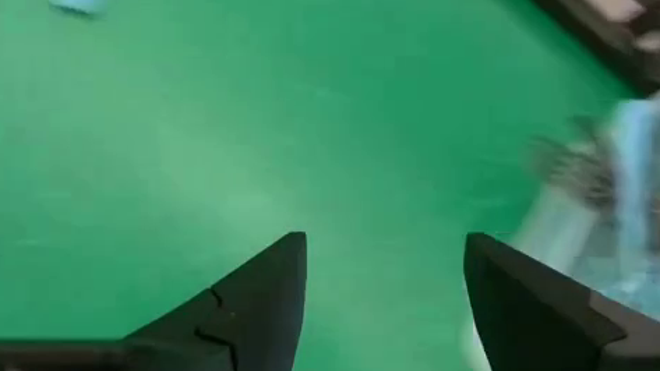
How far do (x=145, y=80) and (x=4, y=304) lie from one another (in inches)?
5.00

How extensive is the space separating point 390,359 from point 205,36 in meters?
0.209

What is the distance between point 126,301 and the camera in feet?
0.727

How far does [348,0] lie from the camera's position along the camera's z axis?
29.3cm

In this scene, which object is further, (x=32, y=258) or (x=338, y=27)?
(x=338, y=27)

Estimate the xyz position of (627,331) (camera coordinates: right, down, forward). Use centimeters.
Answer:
(4.1, 2.0, 6.1)

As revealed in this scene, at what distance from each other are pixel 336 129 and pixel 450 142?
0.074 meters

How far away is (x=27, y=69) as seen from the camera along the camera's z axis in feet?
0.774

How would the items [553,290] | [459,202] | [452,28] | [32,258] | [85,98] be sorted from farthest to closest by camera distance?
1. [452,28]
2. [459,202]
3. [85,98]
4. [32,258]
5. [553,290]

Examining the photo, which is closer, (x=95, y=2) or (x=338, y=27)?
(x=95, y=2)

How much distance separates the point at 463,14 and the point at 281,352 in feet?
0.963

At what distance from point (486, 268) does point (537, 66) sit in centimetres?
27.4

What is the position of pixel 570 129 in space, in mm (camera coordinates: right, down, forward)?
(168, -40, 309)

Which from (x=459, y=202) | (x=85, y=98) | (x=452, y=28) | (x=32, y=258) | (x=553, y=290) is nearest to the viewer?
(x=553, y=290)

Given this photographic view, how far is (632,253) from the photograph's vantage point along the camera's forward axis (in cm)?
24.1

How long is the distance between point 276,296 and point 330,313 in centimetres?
17.3

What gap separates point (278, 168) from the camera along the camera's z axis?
255 millimetres

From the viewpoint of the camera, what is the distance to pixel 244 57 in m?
0.266

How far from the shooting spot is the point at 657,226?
0.818ft

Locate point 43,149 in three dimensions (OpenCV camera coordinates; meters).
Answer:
(-0.142, -0.018, 0.229)

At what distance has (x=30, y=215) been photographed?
0.221 metres

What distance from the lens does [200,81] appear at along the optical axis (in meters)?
0.256
